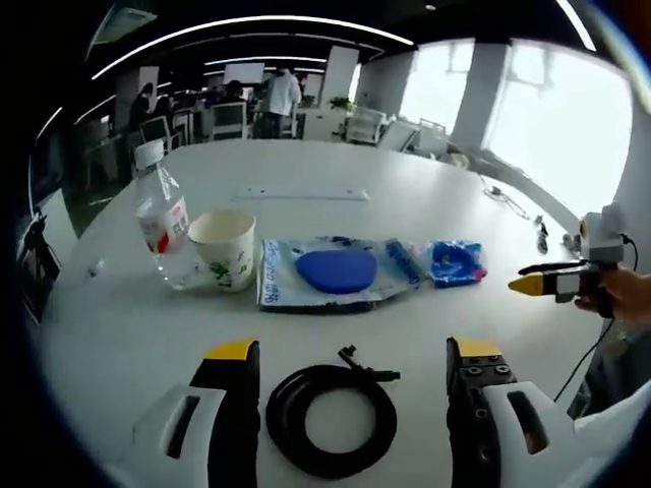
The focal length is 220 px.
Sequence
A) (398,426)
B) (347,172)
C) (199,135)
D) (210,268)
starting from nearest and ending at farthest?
(398,426) → (210,268) → (347,172) → (199,135)

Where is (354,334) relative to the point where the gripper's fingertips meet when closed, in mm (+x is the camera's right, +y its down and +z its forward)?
(11, 40, 95)

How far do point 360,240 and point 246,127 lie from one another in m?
2.60

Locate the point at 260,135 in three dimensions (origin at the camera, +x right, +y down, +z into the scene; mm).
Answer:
(-1085, -1459, 2315)

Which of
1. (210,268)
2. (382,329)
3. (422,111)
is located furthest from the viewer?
(422,111)

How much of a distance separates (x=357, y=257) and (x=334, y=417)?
21.0cm

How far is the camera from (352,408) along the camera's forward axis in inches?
6.13

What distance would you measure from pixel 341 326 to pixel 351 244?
0.459ft

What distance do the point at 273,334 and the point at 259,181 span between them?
39.4cm

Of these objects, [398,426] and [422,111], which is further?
[422,111]

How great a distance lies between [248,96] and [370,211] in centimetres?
328.5

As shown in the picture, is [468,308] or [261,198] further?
[261,198]

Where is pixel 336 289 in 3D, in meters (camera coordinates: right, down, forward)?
(-0.012, 0.046, 0.254)

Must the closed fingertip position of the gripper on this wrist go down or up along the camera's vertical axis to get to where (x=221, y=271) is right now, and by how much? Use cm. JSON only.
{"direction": "up", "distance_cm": 2.8}

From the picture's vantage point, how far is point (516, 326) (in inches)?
9.97

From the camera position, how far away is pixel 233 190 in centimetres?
42.1

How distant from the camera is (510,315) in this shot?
271mm

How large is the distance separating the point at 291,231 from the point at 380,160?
0.61 metres

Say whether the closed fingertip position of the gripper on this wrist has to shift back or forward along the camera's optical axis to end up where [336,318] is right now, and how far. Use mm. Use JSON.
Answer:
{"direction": "forward", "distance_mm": 108}

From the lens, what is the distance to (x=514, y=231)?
1.835 ft

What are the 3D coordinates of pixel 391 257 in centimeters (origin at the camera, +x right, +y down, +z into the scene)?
(6.7, 1.1, 31.7)

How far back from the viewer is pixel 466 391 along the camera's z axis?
0.198 feet

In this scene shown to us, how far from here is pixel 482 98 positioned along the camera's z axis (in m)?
1.81

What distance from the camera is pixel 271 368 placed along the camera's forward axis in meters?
0.17

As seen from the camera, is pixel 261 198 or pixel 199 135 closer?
pixel 261 198

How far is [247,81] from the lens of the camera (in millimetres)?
2114

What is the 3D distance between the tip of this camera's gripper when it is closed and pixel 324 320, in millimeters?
109
